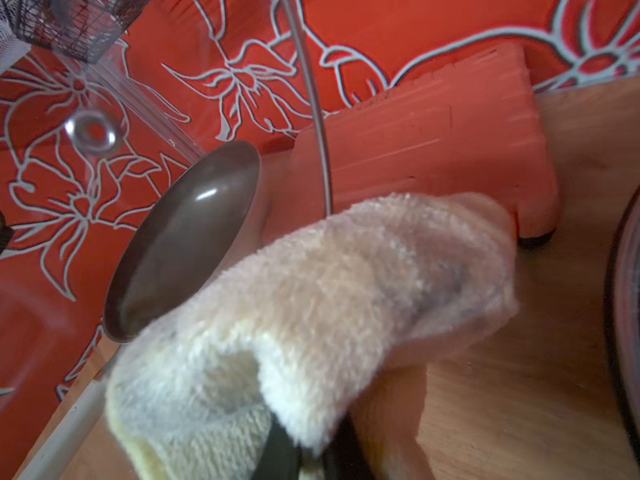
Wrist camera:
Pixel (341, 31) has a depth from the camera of 33 cm.
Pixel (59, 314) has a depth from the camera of 53 cm.
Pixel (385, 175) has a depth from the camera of 26 cm.
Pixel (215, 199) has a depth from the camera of 47 cm.
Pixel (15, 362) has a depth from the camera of 49 cm.
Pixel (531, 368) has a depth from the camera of 18 cm.
